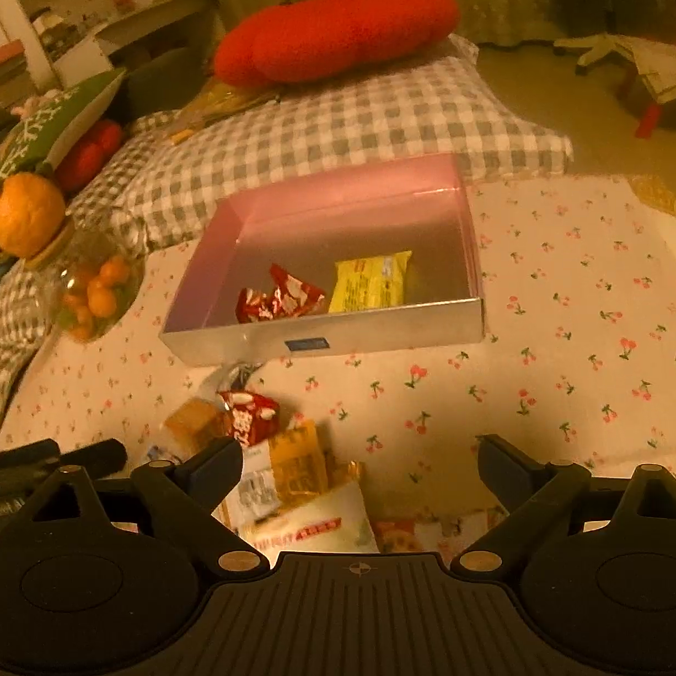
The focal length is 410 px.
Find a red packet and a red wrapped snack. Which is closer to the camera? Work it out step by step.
Red packet: pixel (250, 417), depth ≈ 25.3 cm
Red wrapped snack: pixel (278, 295), depth ≈ 31.6 cm
Depths: 25.3 < 31.6
Answer: red packet
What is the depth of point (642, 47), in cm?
73.6
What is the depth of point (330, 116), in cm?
42.7
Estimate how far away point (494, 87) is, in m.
1.280
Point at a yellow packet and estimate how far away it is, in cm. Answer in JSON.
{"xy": [371, 282], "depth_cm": 31.1}
